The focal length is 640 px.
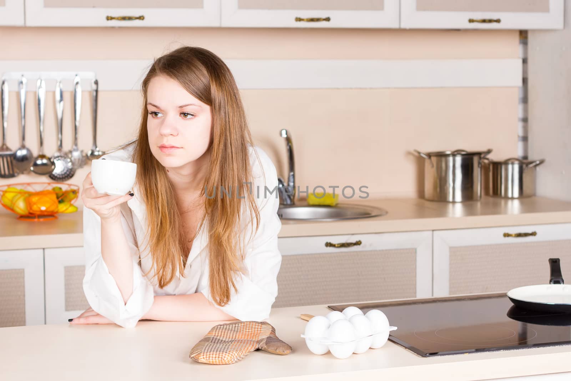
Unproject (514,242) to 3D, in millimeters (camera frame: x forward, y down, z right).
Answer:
(2465, 200, 879)

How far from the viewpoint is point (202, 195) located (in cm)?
149

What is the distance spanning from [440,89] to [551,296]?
185cm

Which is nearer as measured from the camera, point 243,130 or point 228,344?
point 228,344

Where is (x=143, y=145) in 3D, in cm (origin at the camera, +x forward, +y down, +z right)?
(148, -10, -33)

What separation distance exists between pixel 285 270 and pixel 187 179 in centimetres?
83

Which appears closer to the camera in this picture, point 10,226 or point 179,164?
point 179,164

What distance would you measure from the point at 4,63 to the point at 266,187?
5.28 feet

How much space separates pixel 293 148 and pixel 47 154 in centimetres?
103

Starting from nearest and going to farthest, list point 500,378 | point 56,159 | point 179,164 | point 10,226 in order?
point 500,378 < point 179,164 < point 10,226 < point 56,159

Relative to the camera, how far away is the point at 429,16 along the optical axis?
2621mm

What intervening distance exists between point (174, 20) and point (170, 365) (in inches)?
66.4

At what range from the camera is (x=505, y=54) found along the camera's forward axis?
3.07 m

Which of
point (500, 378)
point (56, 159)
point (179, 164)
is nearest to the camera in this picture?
point (500, 378)

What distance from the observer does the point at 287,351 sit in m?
1.04

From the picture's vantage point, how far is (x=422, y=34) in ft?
9.77

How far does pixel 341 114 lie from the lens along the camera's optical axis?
9.58 feet

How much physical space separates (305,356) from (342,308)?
32 cm

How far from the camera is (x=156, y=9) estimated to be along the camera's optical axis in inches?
94.0

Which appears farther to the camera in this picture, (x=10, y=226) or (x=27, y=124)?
(x=27, y=124)

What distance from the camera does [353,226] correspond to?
90.0 inches

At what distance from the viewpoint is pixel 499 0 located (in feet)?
8.82

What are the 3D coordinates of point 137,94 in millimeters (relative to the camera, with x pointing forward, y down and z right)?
(2689, -403, -618)
